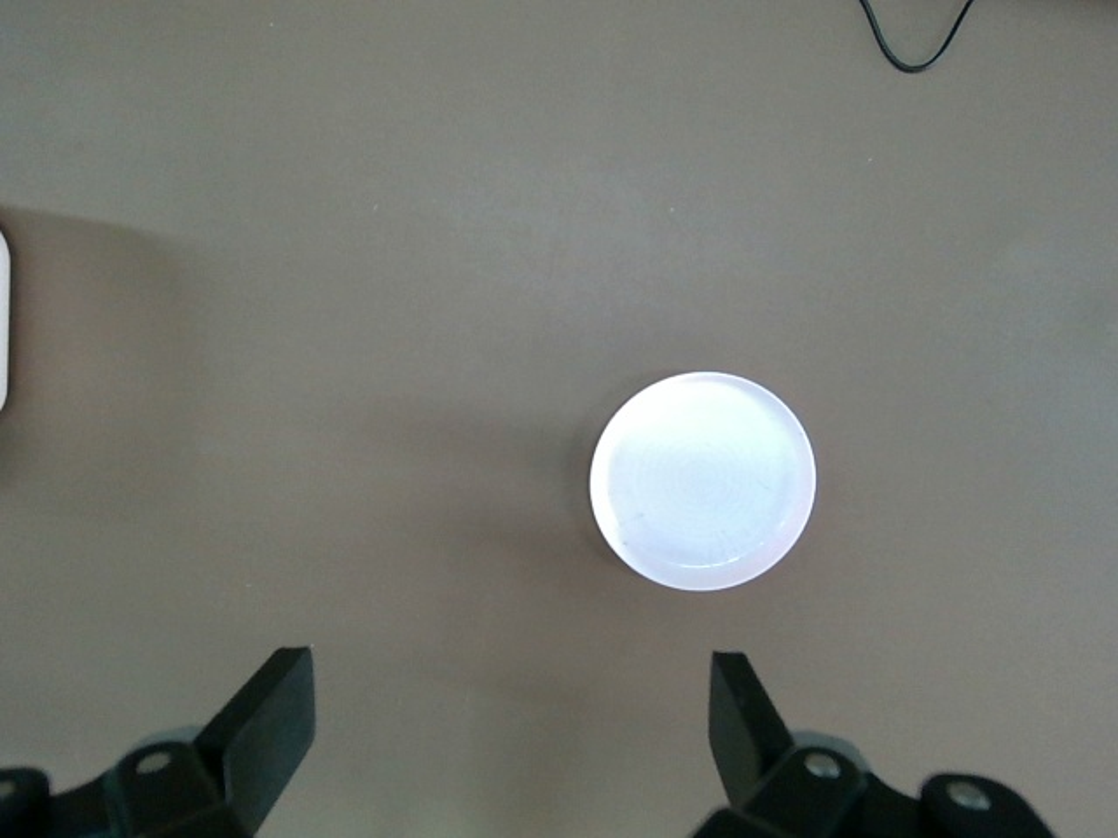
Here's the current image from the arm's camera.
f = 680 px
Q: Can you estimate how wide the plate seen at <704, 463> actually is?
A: Around 18.6 centimetres.
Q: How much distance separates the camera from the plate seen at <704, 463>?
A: Around 56.8 centimetres.
